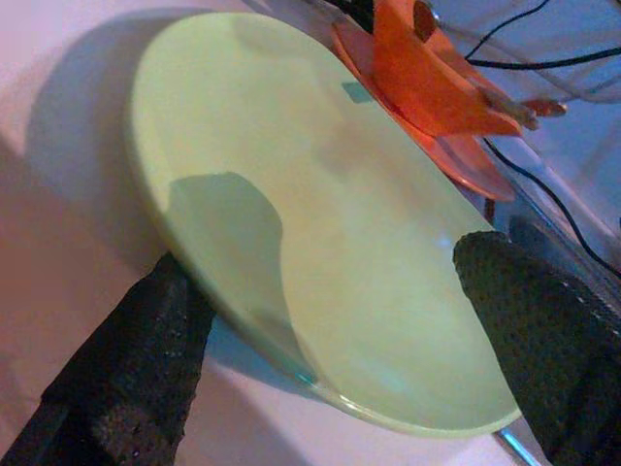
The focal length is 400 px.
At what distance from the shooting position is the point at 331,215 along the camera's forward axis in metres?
0.16

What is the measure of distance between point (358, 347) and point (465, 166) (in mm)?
284

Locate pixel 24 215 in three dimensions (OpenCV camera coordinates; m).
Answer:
(-0.074, -0.006, 0.101)

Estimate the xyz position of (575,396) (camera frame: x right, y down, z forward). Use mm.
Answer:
(43, 26, 64)

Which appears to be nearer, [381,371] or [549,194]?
[381,371]

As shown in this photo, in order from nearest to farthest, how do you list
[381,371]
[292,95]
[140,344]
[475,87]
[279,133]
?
[140,344] < [381,371] < [279,133] < [292,95] < [475,87]

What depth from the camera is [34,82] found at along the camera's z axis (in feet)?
0.38

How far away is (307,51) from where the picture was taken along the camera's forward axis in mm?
232

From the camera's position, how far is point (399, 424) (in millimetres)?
107

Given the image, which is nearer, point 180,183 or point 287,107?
point 180,183

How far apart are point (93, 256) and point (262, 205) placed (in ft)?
0.18

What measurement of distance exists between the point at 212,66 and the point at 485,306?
0.424 feet

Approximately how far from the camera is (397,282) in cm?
16.3

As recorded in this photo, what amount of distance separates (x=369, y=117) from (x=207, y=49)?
129 millimetres

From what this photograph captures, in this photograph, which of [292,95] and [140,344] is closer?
[140,344]

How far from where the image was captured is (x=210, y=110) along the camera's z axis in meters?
0.14

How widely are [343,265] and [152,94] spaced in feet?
0.28

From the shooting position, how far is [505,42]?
1.497ft

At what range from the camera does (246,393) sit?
9.9cm

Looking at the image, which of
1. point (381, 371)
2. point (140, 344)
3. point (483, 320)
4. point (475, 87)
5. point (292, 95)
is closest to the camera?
point (140, 344)

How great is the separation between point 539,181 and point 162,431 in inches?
22.41

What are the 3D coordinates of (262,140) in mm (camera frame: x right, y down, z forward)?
(-20, -39, 157)

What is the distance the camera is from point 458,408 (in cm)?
13.0
